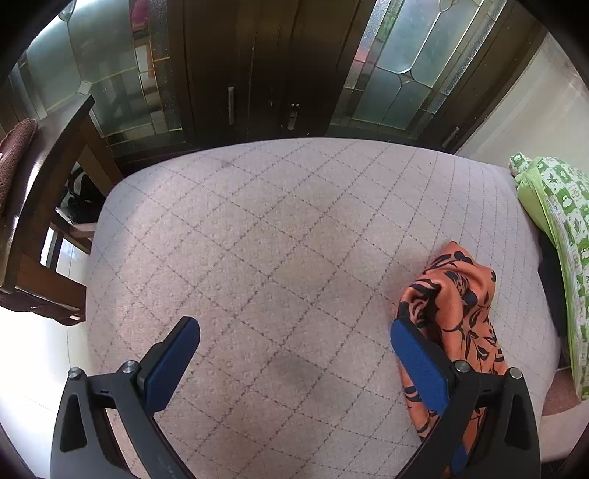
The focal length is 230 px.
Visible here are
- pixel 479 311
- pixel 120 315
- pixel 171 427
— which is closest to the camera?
pixel 171 427

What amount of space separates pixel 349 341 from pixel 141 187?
247mm

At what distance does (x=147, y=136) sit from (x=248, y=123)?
32.9 cm

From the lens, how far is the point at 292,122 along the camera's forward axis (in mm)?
616

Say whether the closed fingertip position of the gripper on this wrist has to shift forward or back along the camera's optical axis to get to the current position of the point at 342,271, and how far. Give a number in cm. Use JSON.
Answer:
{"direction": "forward", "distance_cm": 4.9}

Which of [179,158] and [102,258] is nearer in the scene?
[102,258]

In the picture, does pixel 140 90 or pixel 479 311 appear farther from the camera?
pixel 140 90

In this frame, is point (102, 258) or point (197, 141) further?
point (197, 141)

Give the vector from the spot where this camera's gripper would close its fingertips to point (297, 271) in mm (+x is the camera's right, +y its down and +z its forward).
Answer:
(3, -20, 42)

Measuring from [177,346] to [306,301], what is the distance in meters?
0.102

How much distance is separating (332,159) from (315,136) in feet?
1.792

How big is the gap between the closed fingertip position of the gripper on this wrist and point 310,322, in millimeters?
35

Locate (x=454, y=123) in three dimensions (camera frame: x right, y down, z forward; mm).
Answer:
(642, -515, 616)

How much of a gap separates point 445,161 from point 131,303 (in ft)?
1.486

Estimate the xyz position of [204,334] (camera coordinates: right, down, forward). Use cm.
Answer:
(-6.4, 5.8, 14.4)

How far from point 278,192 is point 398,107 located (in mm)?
678

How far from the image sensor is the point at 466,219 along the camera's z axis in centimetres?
24.3

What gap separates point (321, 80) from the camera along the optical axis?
18.39 inches

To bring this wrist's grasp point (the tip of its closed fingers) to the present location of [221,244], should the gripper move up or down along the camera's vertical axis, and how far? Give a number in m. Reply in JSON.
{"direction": "up", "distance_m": 0.042}

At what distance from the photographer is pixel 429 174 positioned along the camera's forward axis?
10.29 inches

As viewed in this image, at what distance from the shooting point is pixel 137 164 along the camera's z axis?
0.605 metres

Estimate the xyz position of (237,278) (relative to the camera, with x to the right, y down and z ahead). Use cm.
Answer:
(-4.2, 1.9, 16.4)

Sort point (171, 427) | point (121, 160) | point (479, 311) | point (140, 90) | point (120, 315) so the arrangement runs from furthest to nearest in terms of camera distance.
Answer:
1. point (121, 160)
2. point (140, 90)
3. point (479, 311)
4. point (120, 315)
5. point (171, 427)

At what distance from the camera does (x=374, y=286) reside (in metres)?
0.180

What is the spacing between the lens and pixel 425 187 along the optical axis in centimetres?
24.7

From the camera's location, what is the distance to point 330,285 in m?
0.173

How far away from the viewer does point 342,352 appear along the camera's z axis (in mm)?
154
